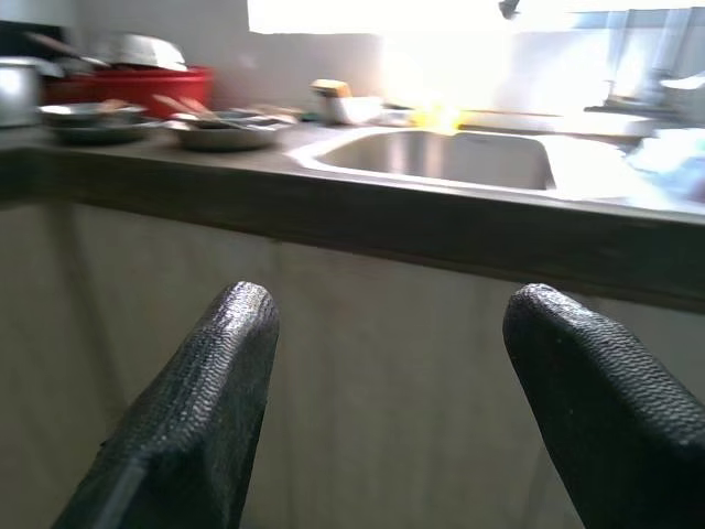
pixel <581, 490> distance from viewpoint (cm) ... 7
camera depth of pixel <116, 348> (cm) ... 88
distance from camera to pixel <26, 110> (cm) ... 88
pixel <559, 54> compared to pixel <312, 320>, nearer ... pixel <312, 320>
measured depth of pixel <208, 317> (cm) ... 8
